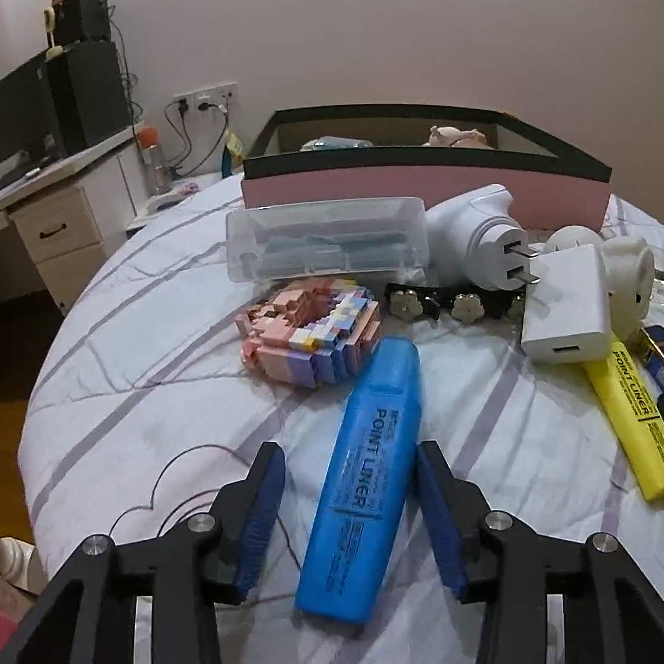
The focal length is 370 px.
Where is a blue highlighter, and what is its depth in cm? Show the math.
Pixel: (367, 476)
Edges: (328, 468), (408, 490)
Apparent span = sqrt((408 - 328)^2 + (490 - 468)^2) = 83 px
True span: about 2.4 cm
Distance = focal length * true span / apparent span = 370 * 2.4 / 83 = 10.7 cm
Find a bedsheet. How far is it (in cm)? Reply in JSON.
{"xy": [161, 392], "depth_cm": 14.5}
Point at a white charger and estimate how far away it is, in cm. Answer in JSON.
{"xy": [567, 316], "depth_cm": 13.4}
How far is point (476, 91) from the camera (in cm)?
108.4
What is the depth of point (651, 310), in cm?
17.1
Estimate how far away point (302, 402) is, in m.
0.140
